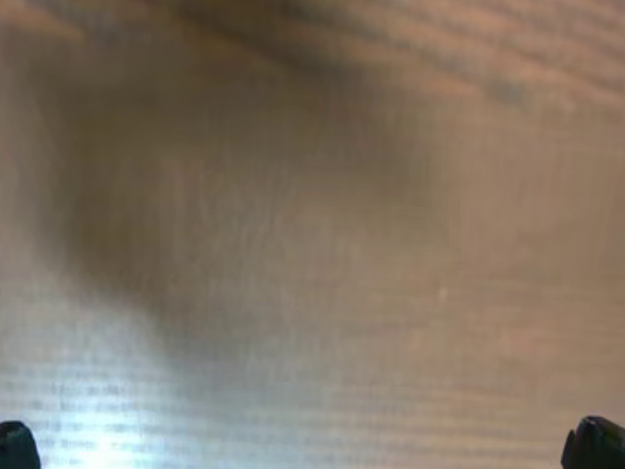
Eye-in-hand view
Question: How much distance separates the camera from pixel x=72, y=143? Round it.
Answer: 20 cm

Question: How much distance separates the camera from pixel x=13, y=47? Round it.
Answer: 20 cm

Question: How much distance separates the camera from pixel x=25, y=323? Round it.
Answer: 20 cm

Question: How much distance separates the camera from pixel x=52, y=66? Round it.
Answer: 20 cm

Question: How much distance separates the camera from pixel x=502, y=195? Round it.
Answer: 24 cm

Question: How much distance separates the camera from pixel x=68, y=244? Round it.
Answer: 20 cm

